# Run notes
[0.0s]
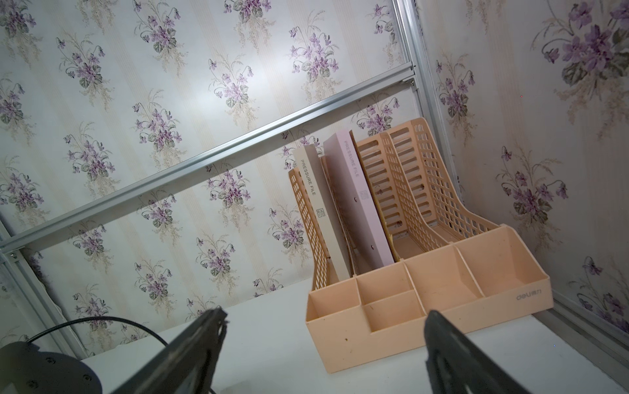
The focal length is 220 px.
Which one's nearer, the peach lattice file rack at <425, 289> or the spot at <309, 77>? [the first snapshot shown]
the peach lattice file rack at <425, 289>
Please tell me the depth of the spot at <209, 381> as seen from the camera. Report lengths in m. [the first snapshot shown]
0.093 metres
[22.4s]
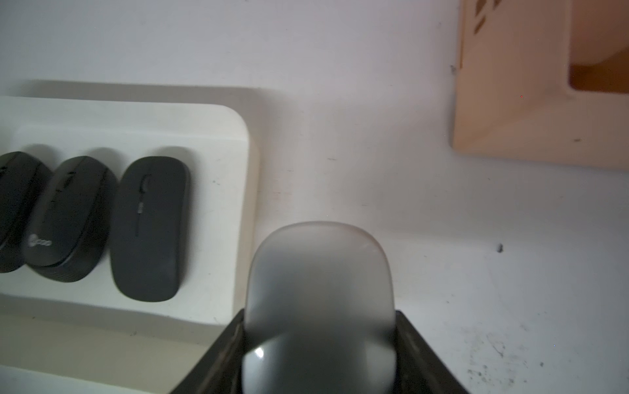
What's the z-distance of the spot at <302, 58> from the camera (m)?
0.202 metres
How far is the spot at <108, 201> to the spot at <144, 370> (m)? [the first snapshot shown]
0.722 metres
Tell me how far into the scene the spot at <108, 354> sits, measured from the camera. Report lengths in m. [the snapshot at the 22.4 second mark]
0.179 metres
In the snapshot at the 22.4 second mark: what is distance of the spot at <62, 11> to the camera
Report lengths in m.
0.231 metres
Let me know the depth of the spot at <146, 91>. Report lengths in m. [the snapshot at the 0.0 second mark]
0.566 metres
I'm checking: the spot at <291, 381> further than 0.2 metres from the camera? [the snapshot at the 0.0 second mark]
yep
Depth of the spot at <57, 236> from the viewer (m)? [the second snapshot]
0.174 metres
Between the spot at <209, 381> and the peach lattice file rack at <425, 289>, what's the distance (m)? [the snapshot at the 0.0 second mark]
0.346 metres
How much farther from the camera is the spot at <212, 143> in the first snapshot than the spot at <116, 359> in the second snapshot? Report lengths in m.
0.414 metres
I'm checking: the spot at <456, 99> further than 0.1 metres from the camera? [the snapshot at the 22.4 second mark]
yep
